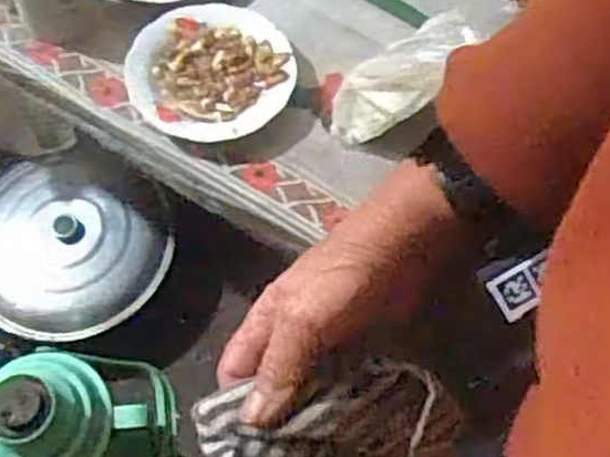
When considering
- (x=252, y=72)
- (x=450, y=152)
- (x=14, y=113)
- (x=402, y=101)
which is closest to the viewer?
(x=450, y=152)

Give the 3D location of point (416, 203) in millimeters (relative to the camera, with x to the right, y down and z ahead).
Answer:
(53, -12, 401)

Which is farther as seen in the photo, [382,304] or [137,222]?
[137,222]

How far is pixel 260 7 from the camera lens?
91.8cm

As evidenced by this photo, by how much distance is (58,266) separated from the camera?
1.173m

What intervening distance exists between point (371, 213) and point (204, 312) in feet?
2.816

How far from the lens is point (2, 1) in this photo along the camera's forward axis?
0.902 m

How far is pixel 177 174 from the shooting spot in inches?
34.13

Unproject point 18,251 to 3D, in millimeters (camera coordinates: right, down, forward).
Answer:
(-408, 33, 1189)

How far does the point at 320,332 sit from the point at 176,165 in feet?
1.582

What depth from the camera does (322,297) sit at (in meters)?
0.406

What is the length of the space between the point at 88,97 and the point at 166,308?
0.437 m

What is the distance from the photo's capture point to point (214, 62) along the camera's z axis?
34.33 inches

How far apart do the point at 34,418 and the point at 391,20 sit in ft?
1.839

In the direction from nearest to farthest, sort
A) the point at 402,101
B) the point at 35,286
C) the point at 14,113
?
the point at 402,101
the point at 35,286
the point at 14,113

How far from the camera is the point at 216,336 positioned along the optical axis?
1264 millimetres

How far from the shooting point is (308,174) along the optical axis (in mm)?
842

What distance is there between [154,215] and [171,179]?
1.183 ft

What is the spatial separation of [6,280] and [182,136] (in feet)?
1.605

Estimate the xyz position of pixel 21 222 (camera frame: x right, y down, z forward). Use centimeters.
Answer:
(-41.1, -0.8, 120.8)

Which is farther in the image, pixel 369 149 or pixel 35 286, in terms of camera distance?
pixel 35 286

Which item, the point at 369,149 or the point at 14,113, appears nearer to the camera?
the point at 369,149

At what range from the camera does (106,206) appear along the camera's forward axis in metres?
1.226
